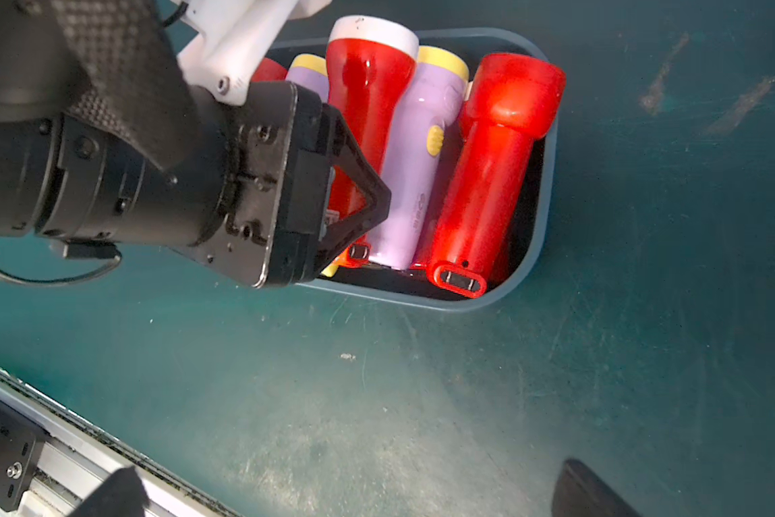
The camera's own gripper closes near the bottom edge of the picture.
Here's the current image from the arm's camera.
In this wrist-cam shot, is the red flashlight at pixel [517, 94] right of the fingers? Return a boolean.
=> true
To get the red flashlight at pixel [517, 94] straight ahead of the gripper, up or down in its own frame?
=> up
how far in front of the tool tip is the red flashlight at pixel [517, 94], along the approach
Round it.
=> approx. 18 centimeters
